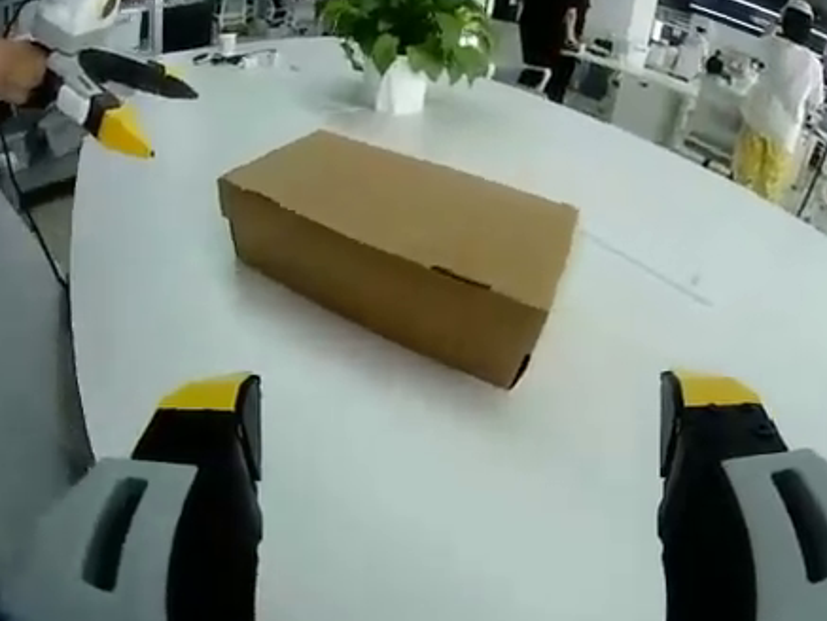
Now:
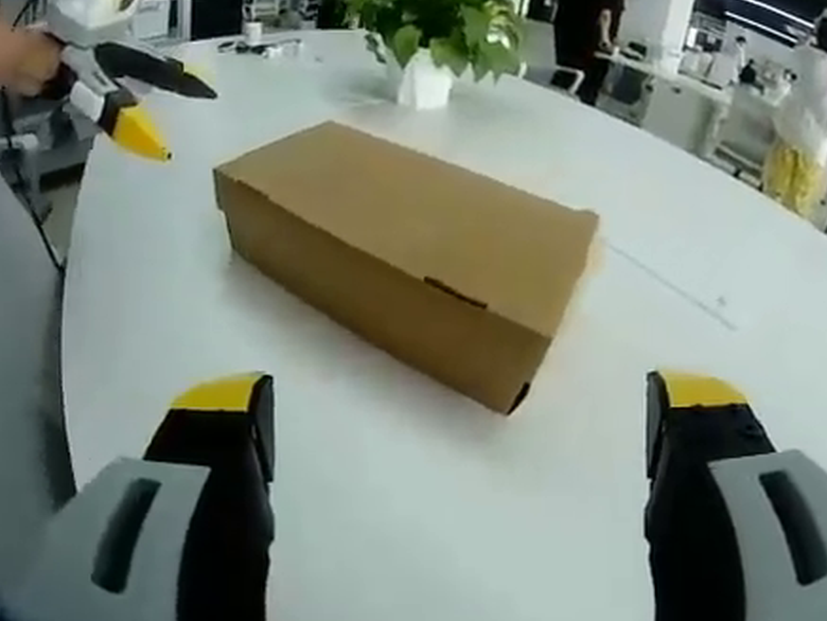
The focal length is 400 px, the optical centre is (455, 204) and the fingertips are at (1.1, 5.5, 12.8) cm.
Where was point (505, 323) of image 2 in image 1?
[506, 302]
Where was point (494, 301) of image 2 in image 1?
[496, 283]
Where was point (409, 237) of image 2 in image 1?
[407, 232]
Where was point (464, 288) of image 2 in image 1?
[468, 273]
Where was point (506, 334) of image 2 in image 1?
[504, 313]
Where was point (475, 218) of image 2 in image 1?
[468, 213]
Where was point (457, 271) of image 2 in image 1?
[455, 260]
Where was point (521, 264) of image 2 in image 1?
[513, 251]
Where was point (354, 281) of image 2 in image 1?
[360, 275]
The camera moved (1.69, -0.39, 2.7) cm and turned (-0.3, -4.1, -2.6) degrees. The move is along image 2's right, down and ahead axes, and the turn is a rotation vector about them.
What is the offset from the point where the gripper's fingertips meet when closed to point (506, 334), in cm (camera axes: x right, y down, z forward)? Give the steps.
Same point in image 1: (504, 313)
Lens distortion: small
With the camera's turn undone = (504, 313) rotated by (0.3, 4.1, 2.6) degrees = (528, 315)
Disparity in x = 528 - 506 = 22 px
Pixels from centre = 528 - 455 = 73 px
Depth = (focal length * move right - pixels from centre * move ahead) / disparity = (400 * 1.69 - 73 * 2.7) / 22 = (676 - 197.1) / 22 = 478.9 / 22 = 21.8 cm
Right of the camera ≈ 2.9 cm
Down from the camera ≈ 7.4 cm
From the fingertips = (right, down, depth) - fingertips = (2.9, 7.4, 21.8) - (1.1, 5.5, 12.8) = (1.8, 1.9, 9.0) cm
Would closing now pinch that exact spot? no
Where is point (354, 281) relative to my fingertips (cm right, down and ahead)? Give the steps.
Same point in image 1: (360, 275)
Lens distortion: small
With the camera's turn undone = (360, 275) rotated by (0.3, 4.1, 2.6) degrees = (387, 268)
Disparity in x = 387 - 354 = 33 px
Pixels from centre = 387 - 455 = -68 px
Depth = (focal length * move right - pixels from centre * move ahead) / disparity = (400 * 1.69 - (-68) * 2.7) / 33 = (676 - (-183.6)) / 33 = 859.6 / 33 = 26.0 cm
Right of the camera ≈ -6.8 cm
Down from the camera ≈ 5.2 cm
From the fingertips = (right, down, depth) - fingertips = (-6.8, 5.2, 26.0) - (1.1, 5.5, 12.8) = (-7.9, -0.3, 13.2) cm
Would closing now pinch that exact spot? no
